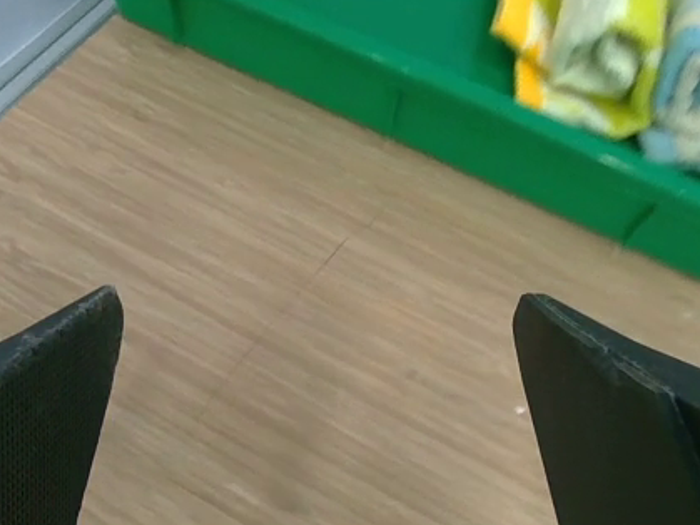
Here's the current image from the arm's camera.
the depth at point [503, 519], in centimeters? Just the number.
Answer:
25.1
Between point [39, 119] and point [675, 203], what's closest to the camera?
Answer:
point [675, 203]
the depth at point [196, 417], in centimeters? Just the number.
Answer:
25.7
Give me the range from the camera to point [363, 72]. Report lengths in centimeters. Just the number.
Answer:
29.3
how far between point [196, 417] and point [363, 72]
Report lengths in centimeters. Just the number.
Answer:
16.4
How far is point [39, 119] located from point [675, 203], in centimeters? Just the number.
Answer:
29.3
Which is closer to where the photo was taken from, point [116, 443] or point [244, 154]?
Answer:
point [116, 443]
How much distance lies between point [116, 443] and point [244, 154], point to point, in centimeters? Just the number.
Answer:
14.6
